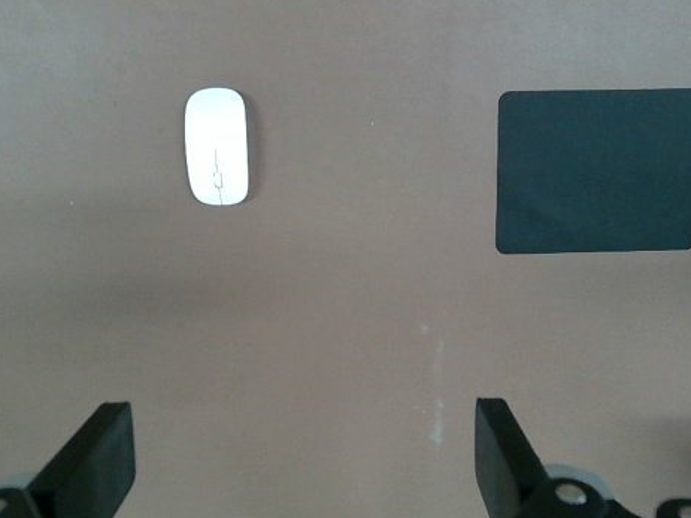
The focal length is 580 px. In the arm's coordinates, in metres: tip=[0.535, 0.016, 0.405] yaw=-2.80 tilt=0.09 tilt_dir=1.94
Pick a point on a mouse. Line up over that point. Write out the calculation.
Mouse: pixel (217, 139)
Spot straight below the gripper: (331, 181)
Offset right in the picture ≈ -0.110 m
Offset up in the picture ≈ 0.044 m
Picture right, in the arm's axes = (cos(yaw), sin(yaw)) = (cos(-2.80), sin(-2.80)) = (-0.942, -0.335)
Picture up, in the arm's axes = (-sin(yaw), cos(yaw)) = (0.335, -0.942)
Move = offset right × picture right + offset up × picture up = -0.110 × (-0.942, -0.335) + 0.044 × (0.335, -0.942) = (0.118, -0.005) m
Target = tip + move = (0.535, 0.016) + (0.118, -0.005) = (0.653, 0.011) m
Length of the move = √(0.118² + (-0.005)²) = 0.118 m
Lined up to begin with (within 0.02 m)? 0.118 ≥ 0.02, so no
